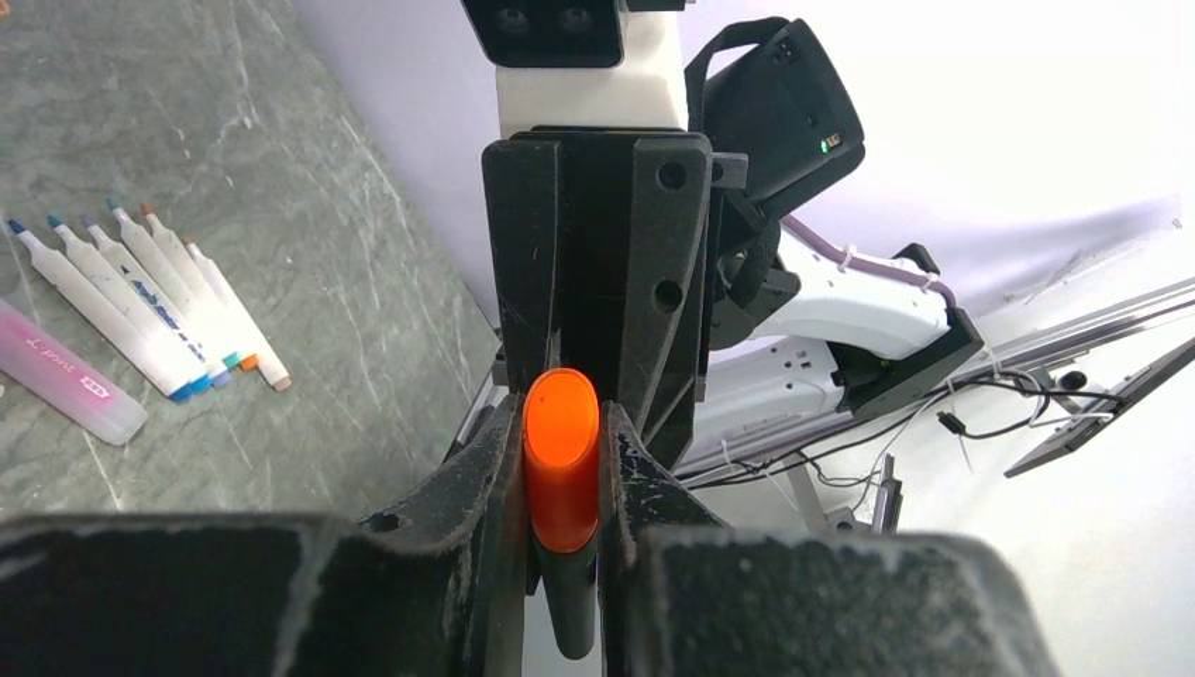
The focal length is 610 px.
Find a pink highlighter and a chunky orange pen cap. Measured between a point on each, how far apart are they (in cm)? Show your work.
Pink highlighter: pixel (38, 363), depth ≈ 26.6 cm
Chunky orange pen cap: pixel (561, 412), depth ≈ 12.0 cm
Difference in the image plane ≈ 24.0 cm
Depth difference = 26.6 - 12.0 = 14.6 cm
Total distance = sqrt(difference in the image plane^2 + depth difference^2) = sqrt(24.0^2 + 14.6^2) = 28.1 cm
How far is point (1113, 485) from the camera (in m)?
0.929
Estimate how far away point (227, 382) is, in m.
0.367
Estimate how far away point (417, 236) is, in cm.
67.8
